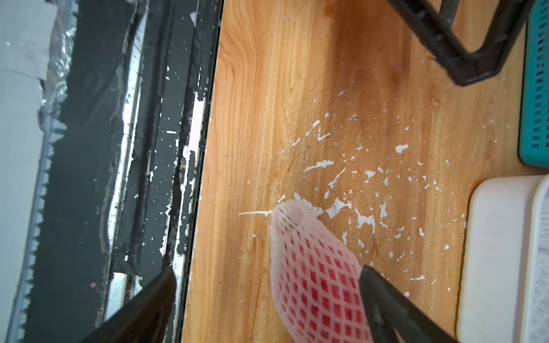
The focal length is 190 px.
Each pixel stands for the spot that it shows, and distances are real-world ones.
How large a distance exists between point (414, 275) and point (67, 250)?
366 millimetres

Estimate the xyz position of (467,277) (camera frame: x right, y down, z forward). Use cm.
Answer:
(25.0, 13.0, 24.2)

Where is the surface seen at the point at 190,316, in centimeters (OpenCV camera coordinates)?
(-7.5, 13.3, 18.3)

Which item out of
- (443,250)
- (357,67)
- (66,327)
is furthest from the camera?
(443,250)

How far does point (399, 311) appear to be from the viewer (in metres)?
0.068

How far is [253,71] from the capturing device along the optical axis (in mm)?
202

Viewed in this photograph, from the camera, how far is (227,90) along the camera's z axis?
19.6 cm

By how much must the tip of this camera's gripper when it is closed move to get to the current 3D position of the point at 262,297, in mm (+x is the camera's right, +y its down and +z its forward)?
(-7, 75, 103)

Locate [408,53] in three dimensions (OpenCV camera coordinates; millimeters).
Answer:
(179, -134, 244)

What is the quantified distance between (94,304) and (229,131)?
0.187 meters

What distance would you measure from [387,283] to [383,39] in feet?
0.869

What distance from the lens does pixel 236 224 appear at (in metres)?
0.194

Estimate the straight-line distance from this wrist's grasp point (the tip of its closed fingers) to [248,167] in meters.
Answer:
0.117

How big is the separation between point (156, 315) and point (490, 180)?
37.9 centimetres

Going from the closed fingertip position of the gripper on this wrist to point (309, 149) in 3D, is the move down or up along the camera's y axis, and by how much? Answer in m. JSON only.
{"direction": "up", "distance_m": 0.069}

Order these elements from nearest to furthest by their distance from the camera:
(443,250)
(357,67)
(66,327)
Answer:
(66,327) < (357,67) < (443,250)

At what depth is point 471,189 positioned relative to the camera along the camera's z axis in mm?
261

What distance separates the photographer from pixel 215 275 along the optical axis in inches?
7.44

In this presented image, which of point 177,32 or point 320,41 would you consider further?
point 320,41

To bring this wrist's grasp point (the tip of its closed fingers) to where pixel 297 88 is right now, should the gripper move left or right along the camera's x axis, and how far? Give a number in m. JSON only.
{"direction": "right", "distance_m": 0.031}

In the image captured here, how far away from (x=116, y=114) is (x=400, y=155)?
310mm

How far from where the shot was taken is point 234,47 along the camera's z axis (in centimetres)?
19.8

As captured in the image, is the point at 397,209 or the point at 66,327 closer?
the point at 66,327

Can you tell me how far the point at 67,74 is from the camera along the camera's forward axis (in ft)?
0.549

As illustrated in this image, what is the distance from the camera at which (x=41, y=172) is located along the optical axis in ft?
0.531

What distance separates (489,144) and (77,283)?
502mm

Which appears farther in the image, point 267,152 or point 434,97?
point 434,97
